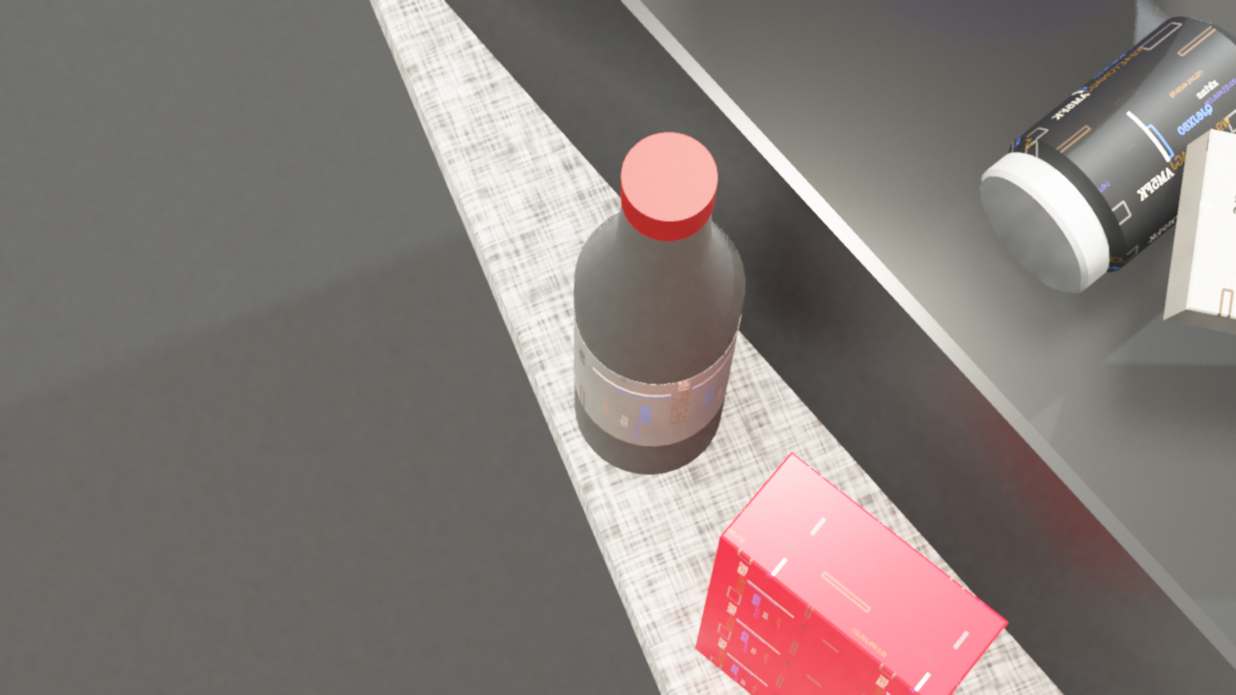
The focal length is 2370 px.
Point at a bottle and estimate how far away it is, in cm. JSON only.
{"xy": [657, 313], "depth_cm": 79.5}
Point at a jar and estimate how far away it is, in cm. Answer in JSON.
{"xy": [1112, 156], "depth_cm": 92.0}
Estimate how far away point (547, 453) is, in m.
1.719
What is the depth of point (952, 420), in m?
0.822
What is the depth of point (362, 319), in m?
1.751
